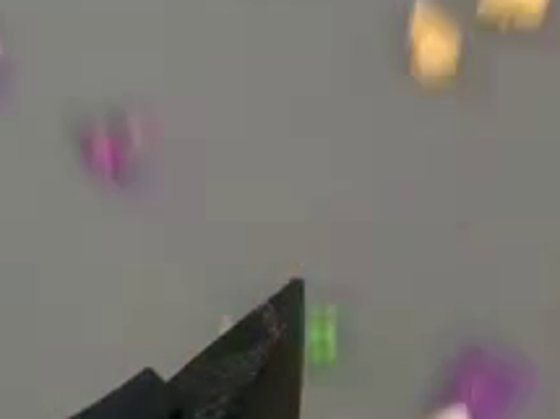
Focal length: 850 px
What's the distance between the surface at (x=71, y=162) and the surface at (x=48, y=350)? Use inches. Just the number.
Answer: 2.3
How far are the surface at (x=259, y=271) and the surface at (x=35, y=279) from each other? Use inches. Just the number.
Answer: 2.7
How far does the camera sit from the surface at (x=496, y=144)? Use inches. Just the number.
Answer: 10.6
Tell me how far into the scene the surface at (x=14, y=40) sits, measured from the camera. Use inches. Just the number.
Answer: 11.2
